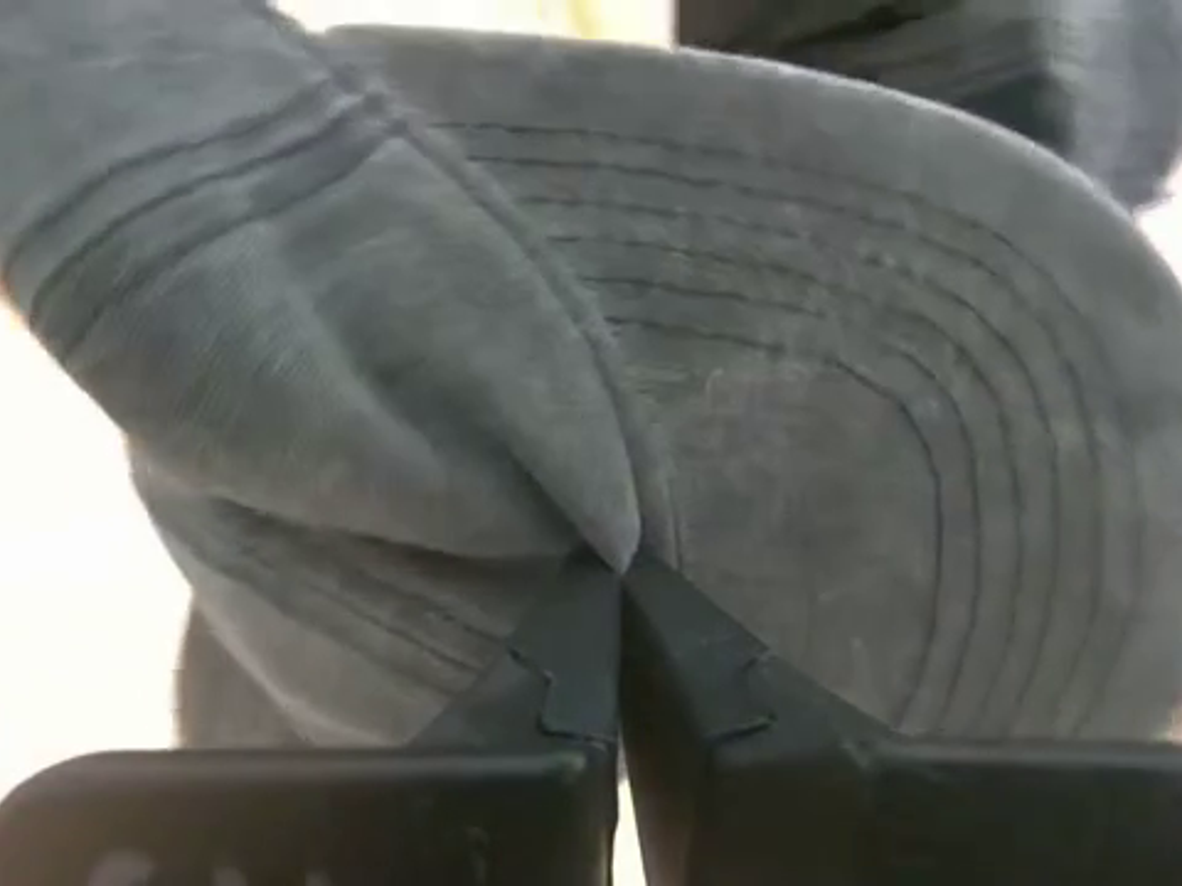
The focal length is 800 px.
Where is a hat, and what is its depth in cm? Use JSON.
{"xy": [890, 409], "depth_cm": 11.0}
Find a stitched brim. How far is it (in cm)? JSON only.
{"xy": [917, 355], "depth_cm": 10.9}
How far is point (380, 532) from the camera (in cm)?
10.5
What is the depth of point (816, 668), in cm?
11.5
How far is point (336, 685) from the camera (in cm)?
11.4
